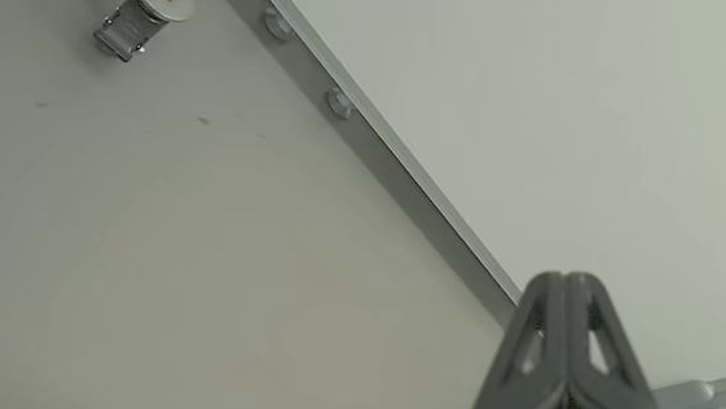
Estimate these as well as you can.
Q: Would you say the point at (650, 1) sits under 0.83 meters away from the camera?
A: Yes
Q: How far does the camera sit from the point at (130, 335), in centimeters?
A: 53.2 centimeters
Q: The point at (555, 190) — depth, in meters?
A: 0.672 meters
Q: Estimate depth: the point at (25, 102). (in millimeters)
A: 547 millimeters
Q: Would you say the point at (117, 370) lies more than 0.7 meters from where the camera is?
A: No
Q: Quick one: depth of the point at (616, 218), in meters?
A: 0.659 meters
